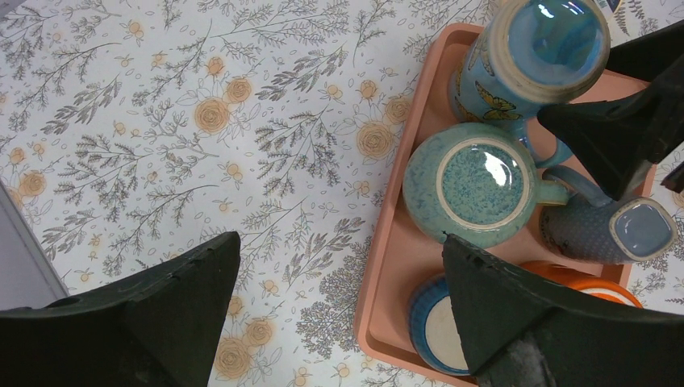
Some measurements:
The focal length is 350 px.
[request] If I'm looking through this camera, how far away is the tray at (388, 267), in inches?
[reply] Close to 13.7 in.
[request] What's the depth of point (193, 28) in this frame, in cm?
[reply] Roughly 39.0 cm from the viewpoint.
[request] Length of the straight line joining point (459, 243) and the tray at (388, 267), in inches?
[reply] That's roughly 8.9 in.
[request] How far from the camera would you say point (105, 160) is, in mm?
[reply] Its depth is about 389 mm.
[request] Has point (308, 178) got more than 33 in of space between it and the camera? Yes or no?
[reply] no
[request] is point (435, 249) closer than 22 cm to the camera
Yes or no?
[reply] no
